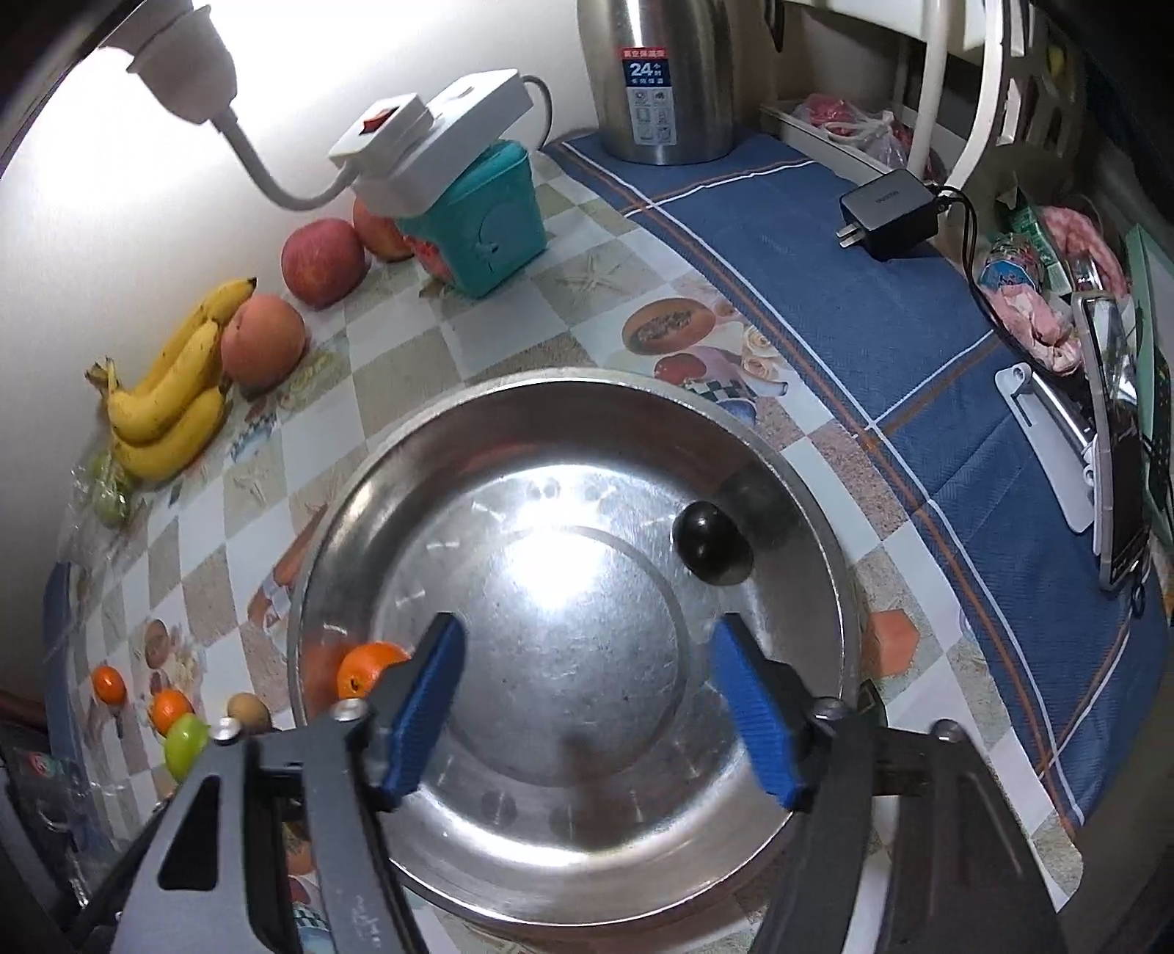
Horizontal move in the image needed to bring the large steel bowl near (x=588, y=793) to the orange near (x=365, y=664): left.
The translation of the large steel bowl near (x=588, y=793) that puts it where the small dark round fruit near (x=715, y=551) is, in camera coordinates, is 4.8 cm to the right, 10.0 cm up and 1.0 cm forward.
